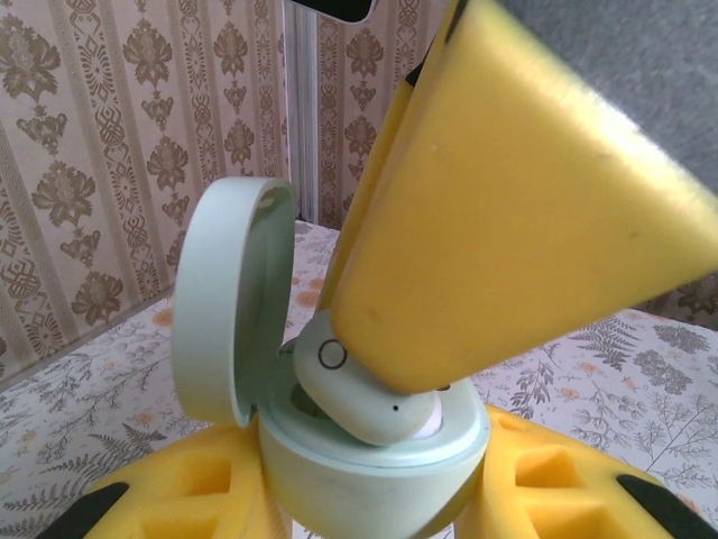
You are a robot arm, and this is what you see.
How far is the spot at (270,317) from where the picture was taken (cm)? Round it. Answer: About 10 cm.
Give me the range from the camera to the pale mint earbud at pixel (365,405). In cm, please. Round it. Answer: About 6 cm.
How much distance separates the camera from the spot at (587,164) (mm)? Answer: About 37 mm.
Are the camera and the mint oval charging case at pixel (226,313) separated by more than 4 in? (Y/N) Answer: N.
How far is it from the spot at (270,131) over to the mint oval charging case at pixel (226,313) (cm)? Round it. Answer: About 76 cm.
